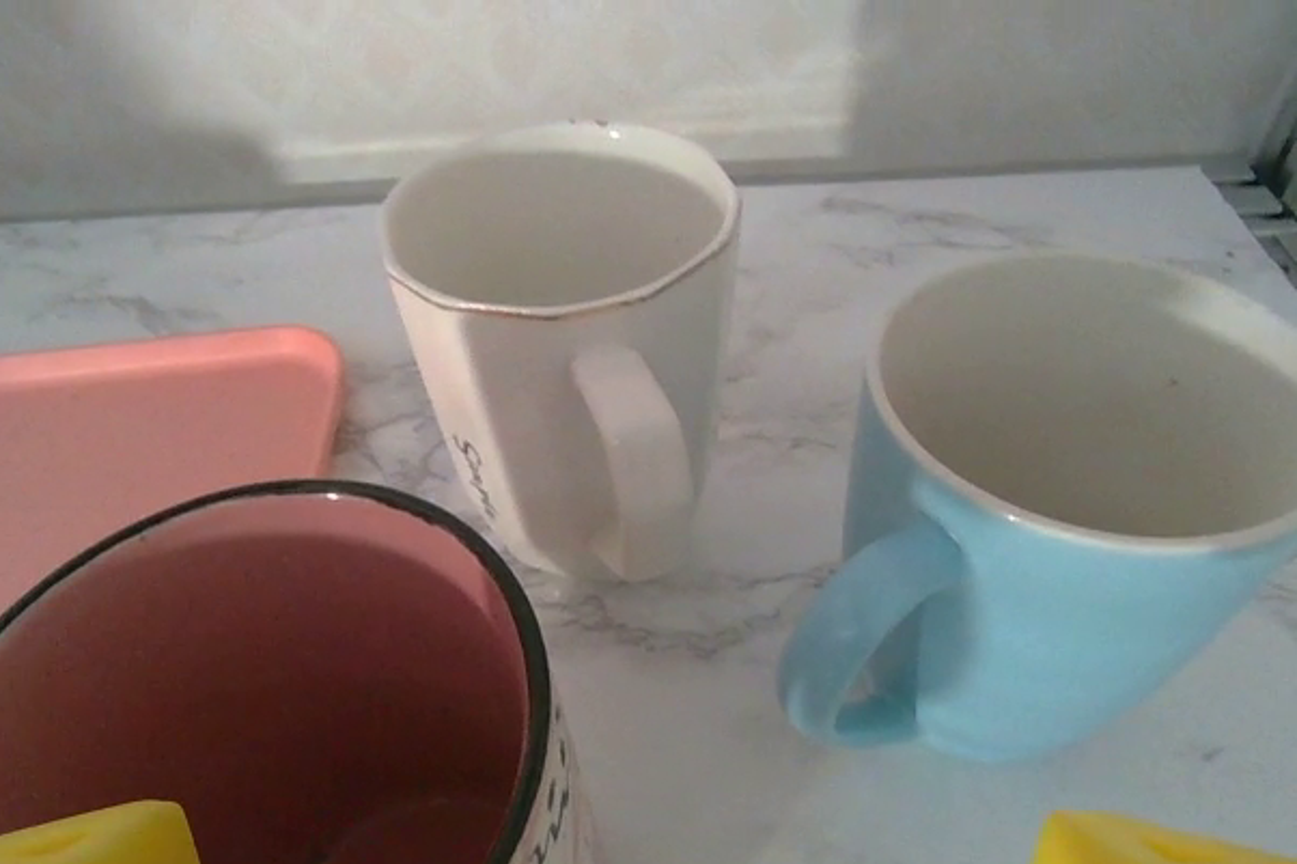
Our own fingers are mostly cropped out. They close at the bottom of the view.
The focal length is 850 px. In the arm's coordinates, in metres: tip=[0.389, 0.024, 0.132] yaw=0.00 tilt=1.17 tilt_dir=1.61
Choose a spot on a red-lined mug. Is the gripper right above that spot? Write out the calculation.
Red-lined mug: at (242, 733)
Where the gripper would land: below the image
Offset right in the image ≈ -0.076 m
Offset up in the image ≈ 0.044 m
Image right, in the arm's axes = (cos(yaw), sin(yaw)) = (cos(0.00), sin(0.00)) = (1.000, 0.000)
Image up, in the arm's axes = (-sin(yaw), cos(yaw)) = (0.000, 1.000)
Move = offset right · image right + offset up · image up = -0.076 · (1.000, 0.000) + 0.044 · (0.000, 1.000) = (-0.076, 0.044) m
Goal = tip + move = (0.389, 0.024) + (-0.076, 0.044) = (0.313, 0.068) m
Distance to move = √((-0.076)² + 0.044²) = 0.088 m
Lined up (within 0.02 m)? 0.088 ≥ 0.02, so no
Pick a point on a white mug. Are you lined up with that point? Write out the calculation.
White mug: at (565, 324)
Where the gripper would land: below the image
Offset right in the image ≈ -0.010 m
Offset up in the image ≈ 0.108 m
Image right, in the arm's axes = (cos(yaw), sin(yaw)) = (cos(0.00), sin(0.00)) = (1.000, 0.000)
Image up, in the arm's axes = (-sin(yaw), cos(yaw)) = (0.000, 1.000)
Move = offset right · image right + offset up · image up = -0.010 · (1.000, 0.000) + 0.108 · (0.000, 1.000) = (-0.010, 0.108) m
Goal = tip + move = (0.389, 0.024) + (-0.010, 0.108) = (0.379, 0.132) m
Distance to move = √((-0.010)² + 0.108²) = 0.108 m
Lined up (within 0.02 m)? 0.108 ≥ 0.02, so no
